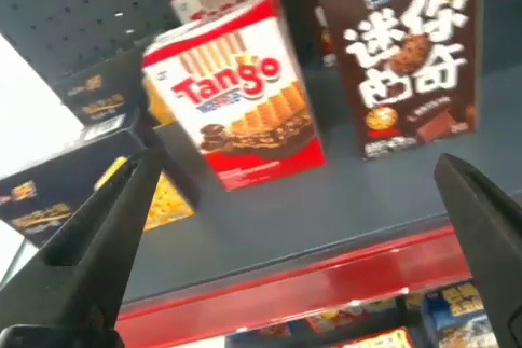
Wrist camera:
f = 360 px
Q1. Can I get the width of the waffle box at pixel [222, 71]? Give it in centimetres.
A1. around 9.8 cm

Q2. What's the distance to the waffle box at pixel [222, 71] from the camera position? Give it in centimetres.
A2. around 24.6 cm

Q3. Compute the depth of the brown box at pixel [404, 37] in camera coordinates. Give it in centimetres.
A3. around 22.5 cm

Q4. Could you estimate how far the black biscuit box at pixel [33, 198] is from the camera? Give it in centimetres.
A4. around 29.8 cm

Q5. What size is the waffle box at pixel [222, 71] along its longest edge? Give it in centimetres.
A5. around 13.9 cm

